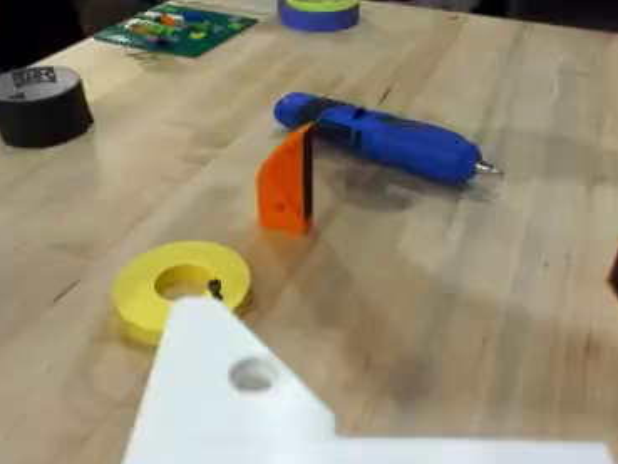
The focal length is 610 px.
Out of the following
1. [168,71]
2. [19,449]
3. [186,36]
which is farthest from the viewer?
[186,36]

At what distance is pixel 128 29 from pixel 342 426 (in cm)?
68.9

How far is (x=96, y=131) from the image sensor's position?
61.6 centimetres

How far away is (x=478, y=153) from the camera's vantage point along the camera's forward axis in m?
0.514

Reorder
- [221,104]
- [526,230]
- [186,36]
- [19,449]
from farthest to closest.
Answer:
[186,36] > [221,104] > [526,230] > [19,449]

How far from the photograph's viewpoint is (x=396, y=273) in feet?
1.442

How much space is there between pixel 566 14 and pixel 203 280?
1762 mm

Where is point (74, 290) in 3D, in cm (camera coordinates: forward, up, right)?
(42.9, -4.0, -16.2)

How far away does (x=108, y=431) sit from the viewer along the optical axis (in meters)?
0.337

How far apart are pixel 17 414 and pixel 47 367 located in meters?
0.034

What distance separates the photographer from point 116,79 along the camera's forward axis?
0.721 m

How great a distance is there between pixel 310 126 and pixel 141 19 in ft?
1.738

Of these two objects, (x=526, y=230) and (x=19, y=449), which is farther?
(x=526, y=230)

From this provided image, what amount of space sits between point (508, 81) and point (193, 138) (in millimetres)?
381

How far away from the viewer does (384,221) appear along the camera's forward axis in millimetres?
491

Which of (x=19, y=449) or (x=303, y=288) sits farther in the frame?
(x=303, y=288)

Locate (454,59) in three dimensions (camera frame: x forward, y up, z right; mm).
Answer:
(779, 223, 189)

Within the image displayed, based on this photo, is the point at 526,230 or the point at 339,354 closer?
the point at 339,354

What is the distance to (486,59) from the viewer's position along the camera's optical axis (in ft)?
2.559

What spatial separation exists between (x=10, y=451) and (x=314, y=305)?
0.193m

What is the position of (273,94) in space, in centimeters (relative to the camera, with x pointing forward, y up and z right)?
(68.7, 15.5, -3.9)

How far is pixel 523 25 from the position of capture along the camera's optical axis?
88.7 centimetres

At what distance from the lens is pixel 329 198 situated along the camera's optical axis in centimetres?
52.0
